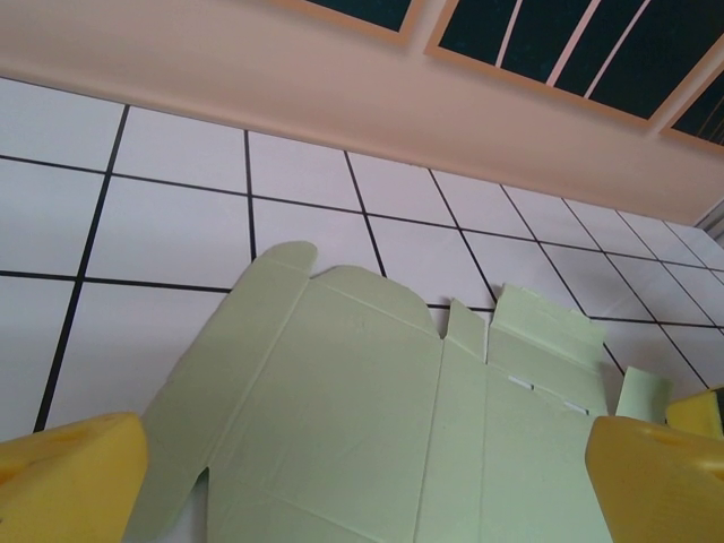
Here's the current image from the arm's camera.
the card at pixel (373, 430) to the spot at (457, 429) straight line: 56 mm
the card at pixel (373, 430) distance from lens: 252 mm
measured depth of the spot at (268, 368): 256 mm
nearest to cam (the spot at (421, 505)|the spot at (536, 408)): the spot at (421, 505)
distance camera to the spot at (154, 236): 292 mm
